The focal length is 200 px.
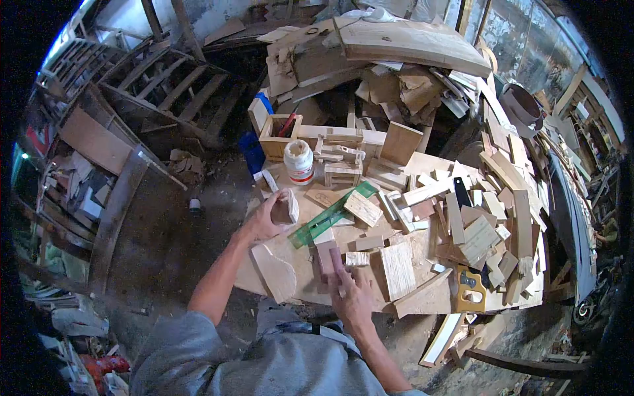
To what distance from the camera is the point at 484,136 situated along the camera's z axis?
2.136ft

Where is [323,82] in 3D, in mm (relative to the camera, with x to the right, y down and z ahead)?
(9, -558, 811)

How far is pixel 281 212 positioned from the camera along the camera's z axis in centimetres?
55.8

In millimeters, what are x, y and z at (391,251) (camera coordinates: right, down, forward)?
(177, 120, 484)

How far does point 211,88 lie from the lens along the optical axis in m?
1.681

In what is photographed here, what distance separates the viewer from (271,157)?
62.0cm

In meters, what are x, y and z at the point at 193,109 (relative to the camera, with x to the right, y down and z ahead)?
(-1.315, -0.973, 1.609)

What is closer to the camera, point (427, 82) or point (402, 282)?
point (402, 282)

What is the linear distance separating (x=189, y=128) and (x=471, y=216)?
2207 mm

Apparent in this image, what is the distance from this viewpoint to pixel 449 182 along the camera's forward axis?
1.828 feet

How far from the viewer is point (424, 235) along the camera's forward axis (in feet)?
1.727

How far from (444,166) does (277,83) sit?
92.9 centimetres

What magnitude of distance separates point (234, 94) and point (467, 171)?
7.091 feet

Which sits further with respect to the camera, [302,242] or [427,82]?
[427,82]

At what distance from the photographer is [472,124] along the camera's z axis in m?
0.782

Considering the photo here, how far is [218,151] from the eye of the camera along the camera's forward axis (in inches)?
67.08

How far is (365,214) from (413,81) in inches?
26.22

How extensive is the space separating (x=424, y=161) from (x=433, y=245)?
29.0 cm

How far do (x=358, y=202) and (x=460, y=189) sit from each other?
33.4 centimetres

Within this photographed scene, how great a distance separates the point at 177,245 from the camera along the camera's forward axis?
1.315 meters
